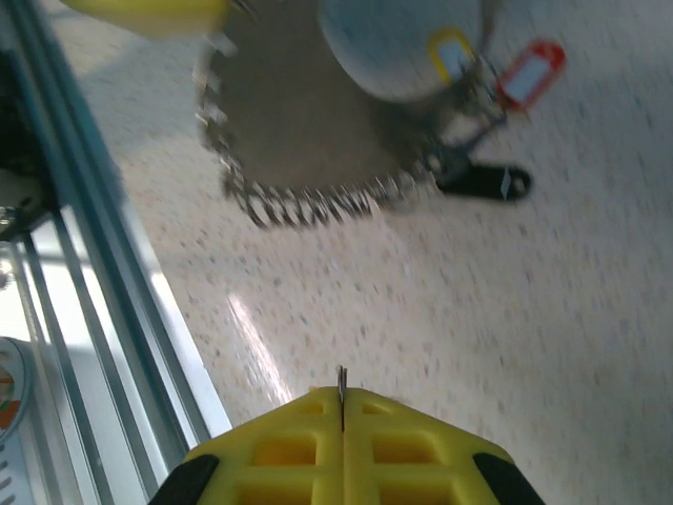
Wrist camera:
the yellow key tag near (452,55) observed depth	250 millimeters
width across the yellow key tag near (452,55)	24 millimeters
